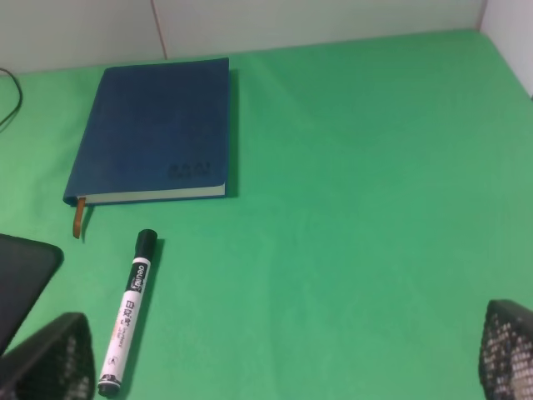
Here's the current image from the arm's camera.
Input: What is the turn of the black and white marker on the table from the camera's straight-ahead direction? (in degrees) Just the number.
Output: 6
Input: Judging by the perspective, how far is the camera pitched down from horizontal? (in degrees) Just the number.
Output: 47
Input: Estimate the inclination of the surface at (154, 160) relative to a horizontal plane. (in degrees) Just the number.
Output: 1
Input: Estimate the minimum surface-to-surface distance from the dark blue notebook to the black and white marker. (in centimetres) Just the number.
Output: 4.7
